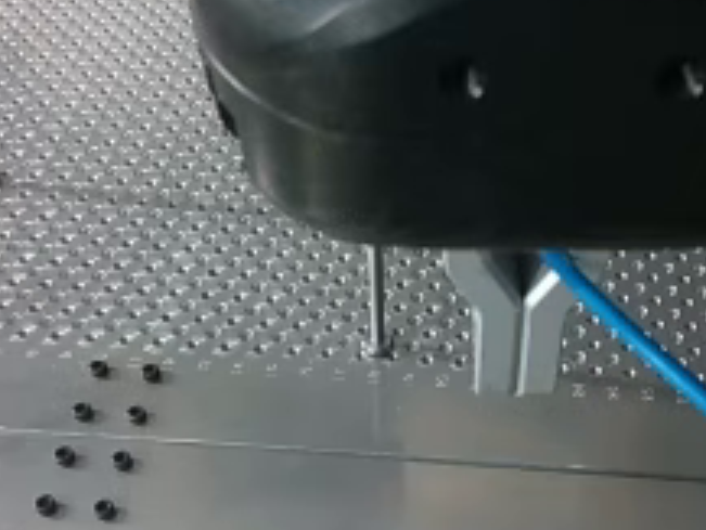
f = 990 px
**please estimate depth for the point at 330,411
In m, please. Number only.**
0.558

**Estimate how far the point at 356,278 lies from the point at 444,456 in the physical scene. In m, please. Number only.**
0.146

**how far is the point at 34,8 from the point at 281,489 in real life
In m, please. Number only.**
0.525

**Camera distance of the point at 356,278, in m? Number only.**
0.631

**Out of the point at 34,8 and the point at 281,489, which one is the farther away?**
point at 34,8

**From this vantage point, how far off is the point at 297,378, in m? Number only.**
0.575

